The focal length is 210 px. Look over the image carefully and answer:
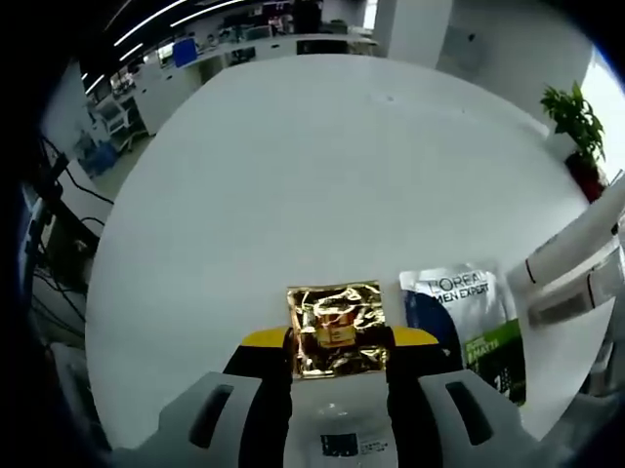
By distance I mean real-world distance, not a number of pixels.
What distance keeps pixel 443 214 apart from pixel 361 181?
87mm

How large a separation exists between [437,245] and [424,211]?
0.037 meters

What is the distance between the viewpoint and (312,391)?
10.6 centimetres

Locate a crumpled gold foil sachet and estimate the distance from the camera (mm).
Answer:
[337,327], 123 mm

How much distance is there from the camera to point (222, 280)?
0.460ft

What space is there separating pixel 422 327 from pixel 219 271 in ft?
0.512

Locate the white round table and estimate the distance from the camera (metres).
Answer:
(293,185), 0.189 metres

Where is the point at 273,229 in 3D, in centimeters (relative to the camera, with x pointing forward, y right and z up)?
(16.4, -4.8, 0.9)

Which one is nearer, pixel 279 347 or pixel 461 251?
pixel 279 347

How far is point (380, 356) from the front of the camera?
11.6cm

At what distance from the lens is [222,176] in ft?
0.638

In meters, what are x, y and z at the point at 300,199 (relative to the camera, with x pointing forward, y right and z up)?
(0.181, -0.029, 0.036)

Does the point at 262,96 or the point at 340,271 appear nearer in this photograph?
the point at 340,271

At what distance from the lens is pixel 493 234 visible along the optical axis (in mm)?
173

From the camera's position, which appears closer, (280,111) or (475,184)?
(475,184)

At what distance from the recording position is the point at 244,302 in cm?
13.3

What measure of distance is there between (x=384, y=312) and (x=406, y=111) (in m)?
0.330

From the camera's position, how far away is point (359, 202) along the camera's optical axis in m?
0.182

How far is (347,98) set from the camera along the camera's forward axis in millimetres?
302
